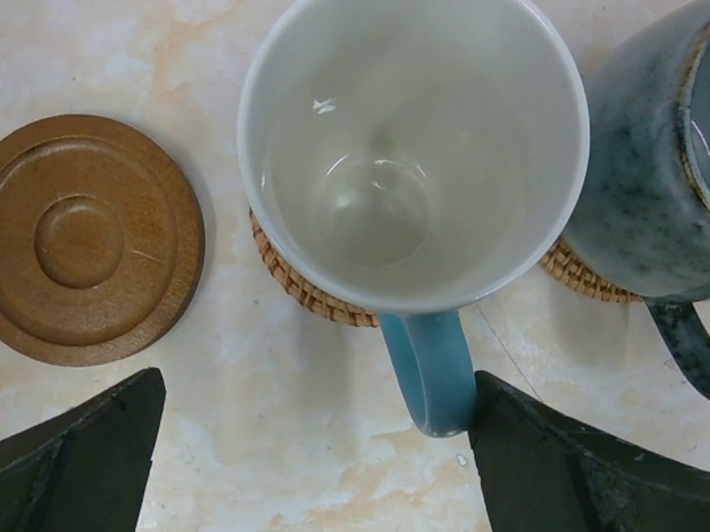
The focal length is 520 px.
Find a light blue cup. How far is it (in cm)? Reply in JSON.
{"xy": [360, 102], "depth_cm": 16.6}
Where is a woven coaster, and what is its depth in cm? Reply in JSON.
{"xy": [310, 298], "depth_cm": 22.5}
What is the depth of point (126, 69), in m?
0.23
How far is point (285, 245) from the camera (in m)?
0.12
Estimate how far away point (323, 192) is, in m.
0.21
